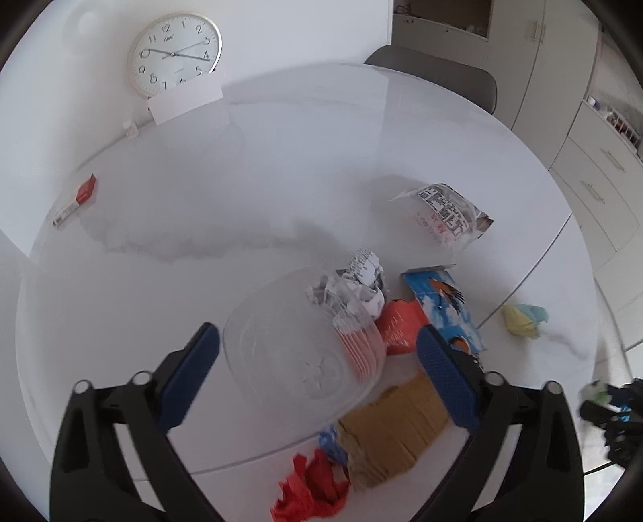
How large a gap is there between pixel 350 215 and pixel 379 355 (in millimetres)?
158

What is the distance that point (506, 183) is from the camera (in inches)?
11.99

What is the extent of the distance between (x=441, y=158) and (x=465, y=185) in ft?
0.21

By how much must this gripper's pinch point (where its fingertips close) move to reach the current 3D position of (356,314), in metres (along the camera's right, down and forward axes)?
(0.028, 0.003, 0.043)

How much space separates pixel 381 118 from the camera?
1.299 ft

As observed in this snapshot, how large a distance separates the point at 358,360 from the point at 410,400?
0.06 meters

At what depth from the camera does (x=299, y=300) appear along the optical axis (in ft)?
0.73

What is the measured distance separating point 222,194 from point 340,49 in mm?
718

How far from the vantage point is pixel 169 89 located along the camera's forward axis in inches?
16.27

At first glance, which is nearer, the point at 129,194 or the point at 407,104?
the point at 129,194

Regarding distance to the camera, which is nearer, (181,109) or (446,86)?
(181,109)

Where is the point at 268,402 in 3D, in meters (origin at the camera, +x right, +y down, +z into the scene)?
(-0.040, 0.115, 0.176)

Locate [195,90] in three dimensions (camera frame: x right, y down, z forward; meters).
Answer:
(-0.301, -0.425, 0.455)

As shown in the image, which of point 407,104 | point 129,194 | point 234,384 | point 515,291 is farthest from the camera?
point 407,104

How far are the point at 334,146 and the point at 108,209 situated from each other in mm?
405

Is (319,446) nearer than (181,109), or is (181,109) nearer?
(319,446)

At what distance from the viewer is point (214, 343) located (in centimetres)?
10.3

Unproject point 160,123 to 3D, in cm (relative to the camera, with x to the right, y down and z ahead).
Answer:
(-40.2, -35.5, 47.0)

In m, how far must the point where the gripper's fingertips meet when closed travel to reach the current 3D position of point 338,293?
0.06

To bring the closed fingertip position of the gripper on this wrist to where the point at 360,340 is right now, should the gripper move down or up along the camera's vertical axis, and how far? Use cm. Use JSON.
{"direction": "down", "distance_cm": 2.5}

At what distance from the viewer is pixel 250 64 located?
529 millimetres

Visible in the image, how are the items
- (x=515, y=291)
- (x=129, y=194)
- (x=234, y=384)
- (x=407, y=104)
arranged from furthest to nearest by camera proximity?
1. (x=407, y=104)
2. (x=129, y=194)
3. (x=515, y=291)
4. (x=234, y=384)

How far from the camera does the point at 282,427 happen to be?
0.17 meters

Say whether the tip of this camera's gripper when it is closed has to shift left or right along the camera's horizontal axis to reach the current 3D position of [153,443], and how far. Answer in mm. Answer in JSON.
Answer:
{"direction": "left", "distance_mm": 41}

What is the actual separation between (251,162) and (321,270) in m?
0.21

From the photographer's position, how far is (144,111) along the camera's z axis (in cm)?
46.6

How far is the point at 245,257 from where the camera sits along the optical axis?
0.25m
